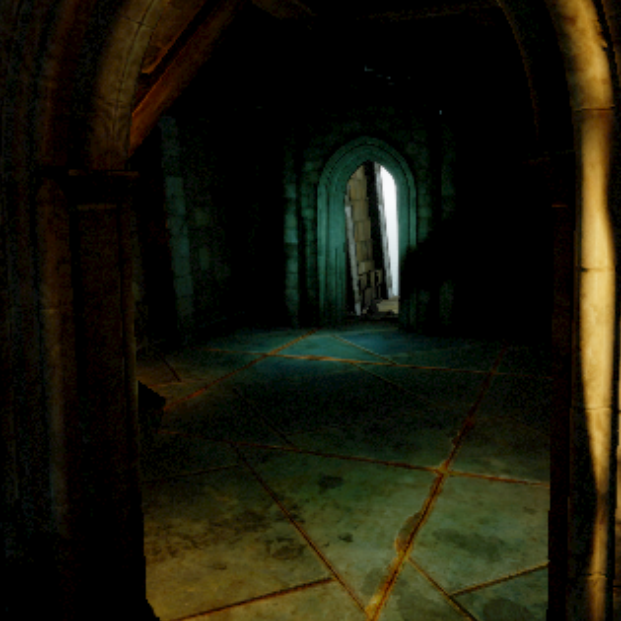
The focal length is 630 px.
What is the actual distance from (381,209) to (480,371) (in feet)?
44.9

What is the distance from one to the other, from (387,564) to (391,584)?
0.26m

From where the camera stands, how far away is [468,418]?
8598 mm

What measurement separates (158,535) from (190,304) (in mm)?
8025

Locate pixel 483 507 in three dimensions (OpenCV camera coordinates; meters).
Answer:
(1.70, 1.89, 6.21)

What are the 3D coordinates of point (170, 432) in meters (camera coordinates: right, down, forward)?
(-1.78, 1.55, 8.45)

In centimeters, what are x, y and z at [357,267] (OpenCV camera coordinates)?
(163, -150, 2078)

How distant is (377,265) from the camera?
931 inches

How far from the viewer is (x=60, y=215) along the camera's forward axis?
2916mm

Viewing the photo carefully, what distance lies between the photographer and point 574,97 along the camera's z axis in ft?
6.17

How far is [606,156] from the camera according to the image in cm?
189

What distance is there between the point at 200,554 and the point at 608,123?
4.93 m

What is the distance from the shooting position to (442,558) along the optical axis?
17.7 ft

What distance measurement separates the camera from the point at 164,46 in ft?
16.4

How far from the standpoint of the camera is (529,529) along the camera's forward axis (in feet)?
19.0

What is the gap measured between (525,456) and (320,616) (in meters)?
3.58

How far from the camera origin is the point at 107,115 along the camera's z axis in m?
2.86

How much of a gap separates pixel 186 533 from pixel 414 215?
9.23 m
